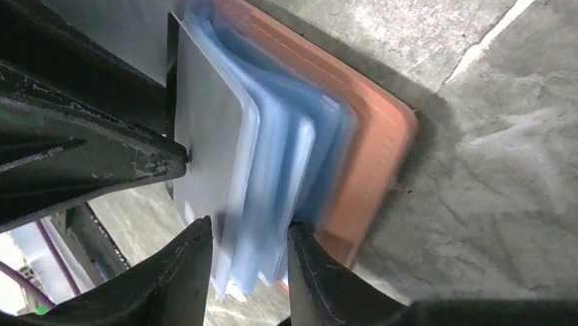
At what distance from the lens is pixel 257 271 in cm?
14.9

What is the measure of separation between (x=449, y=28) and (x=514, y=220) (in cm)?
4.7

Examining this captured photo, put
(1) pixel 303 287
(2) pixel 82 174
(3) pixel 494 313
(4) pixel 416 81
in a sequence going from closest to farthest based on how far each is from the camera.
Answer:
(3) pixel 494 313 < (1) pixel 303 287 < (4) pixel 416 81 < (2) pixel 82 174

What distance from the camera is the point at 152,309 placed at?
0.072 meters

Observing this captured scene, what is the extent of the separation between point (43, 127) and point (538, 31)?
0.420 feet

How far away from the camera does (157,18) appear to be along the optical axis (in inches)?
5.81

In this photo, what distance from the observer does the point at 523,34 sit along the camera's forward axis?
0.286 feet

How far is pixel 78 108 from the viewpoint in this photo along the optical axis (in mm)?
124

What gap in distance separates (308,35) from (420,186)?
0.052 metres

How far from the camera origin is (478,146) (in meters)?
0.103

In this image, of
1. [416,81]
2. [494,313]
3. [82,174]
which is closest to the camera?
[494,313]

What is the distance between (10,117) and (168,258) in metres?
0.065

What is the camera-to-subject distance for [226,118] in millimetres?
121

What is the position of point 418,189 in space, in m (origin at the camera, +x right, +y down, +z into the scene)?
(0.035, 0.007, 0.118)

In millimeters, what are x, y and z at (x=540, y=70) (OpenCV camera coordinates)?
(50, -18, 88)

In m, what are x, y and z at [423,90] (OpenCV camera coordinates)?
(0.032, -0.018, 0.106)

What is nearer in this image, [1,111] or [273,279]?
[1,111]

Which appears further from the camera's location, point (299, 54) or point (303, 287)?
point (299, 54)

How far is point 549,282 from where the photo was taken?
10.4 cm

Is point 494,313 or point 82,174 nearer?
point 494,313

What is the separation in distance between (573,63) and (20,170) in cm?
15.0

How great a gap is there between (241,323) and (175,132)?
121 mm

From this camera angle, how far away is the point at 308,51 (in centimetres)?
11.9
